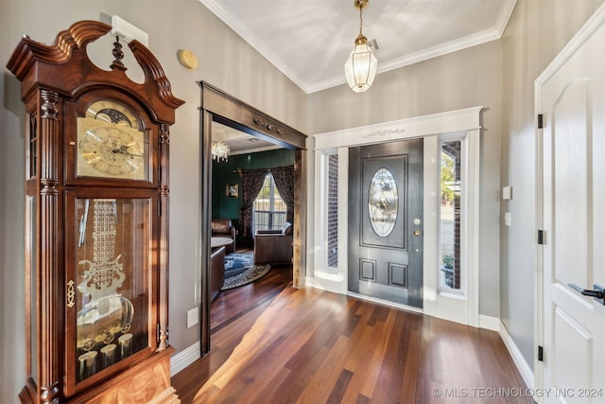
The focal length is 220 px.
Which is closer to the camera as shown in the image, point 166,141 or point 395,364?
point 166,141

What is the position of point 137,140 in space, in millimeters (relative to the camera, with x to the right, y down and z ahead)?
(-901, -336, 1211)

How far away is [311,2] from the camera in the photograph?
2043 millimetres

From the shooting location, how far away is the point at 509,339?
200cm

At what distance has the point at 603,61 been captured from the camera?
39.5 inches

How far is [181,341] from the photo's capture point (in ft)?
5.89

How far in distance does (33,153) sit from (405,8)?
2.92m

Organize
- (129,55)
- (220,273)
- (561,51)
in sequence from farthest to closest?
(220,273)
(129,55)
(561,51)

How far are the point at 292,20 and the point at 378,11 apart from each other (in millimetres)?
839

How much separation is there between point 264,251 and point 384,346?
2.94 metres

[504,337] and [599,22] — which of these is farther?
[504,337]

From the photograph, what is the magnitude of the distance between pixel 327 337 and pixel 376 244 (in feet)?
4.40

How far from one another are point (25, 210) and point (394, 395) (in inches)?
96.4

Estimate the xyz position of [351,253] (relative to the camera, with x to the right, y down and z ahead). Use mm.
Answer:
(701, 735, 3189)

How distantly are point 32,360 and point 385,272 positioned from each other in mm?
3046

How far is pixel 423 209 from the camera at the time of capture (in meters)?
2.66

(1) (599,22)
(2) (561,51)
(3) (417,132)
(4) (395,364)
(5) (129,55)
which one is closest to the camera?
(1) (599,22)

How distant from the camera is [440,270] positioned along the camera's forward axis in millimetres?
2641

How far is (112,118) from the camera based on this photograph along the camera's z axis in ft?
3.67

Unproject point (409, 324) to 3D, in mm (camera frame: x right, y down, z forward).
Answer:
(1179, 1340, 2436)

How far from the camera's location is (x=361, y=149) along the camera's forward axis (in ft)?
10.2

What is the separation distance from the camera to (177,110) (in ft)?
5.81

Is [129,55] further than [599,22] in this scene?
Yes
